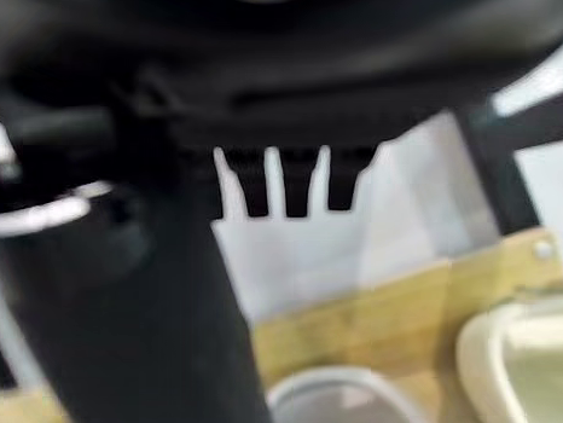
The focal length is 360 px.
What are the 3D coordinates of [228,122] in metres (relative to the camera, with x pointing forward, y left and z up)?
(0.067, 0.010, 0.016)

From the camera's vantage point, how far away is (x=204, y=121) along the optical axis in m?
0.07

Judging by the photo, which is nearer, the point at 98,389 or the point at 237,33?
the point at 237,33

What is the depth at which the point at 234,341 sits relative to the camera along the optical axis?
8.9 cm

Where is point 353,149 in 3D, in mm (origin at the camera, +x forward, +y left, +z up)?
(103, -21, 18)

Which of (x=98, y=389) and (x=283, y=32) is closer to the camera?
(x=283, y=32)

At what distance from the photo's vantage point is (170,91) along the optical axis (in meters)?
0.06

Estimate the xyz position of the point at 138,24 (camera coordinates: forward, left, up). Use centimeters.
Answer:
(4.7, 1.8, 2.4)

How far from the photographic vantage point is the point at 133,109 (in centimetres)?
6.2

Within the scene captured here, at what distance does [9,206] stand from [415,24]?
0.222ft

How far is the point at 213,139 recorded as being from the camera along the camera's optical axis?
72 mm

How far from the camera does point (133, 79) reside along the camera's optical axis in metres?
0.06

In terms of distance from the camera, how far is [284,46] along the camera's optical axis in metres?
0.05

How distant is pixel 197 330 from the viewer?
0.08m

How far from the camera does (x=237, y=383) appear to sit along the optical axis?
0.09 m

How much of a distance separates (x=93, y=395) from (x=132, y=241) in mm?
34

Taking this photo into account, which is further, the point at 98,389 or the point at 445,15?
the point at 98,389

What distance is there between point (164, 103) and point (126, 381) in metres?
0.05

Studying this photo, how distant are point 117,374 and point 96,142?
0.143ft

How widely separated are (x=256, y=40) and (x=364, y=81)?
1.7 cm
